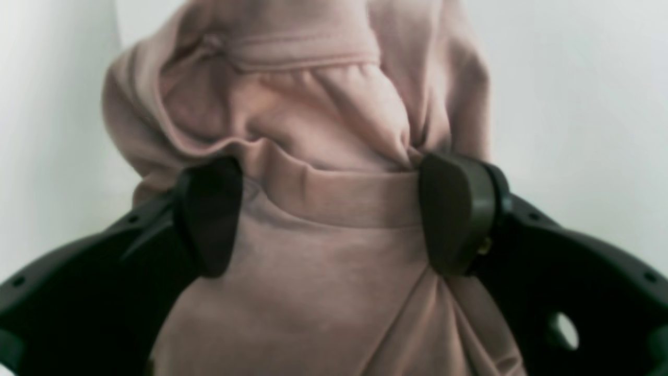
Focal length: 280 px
1. the depth at the point at (529, 70) (mm)? Leave out the unit.
105
2. the depth at the point at (550, 57) (mm)? Leave out the unit.
102
3. the depth at the point at (512, 92) (mm)? Leave out the unit.
101
4. the depth at the point at (353, 75) (mm)? Leave out the unit.
89
5. the depth at the point at (311, 109) (mm)? Leave out the unit.
94
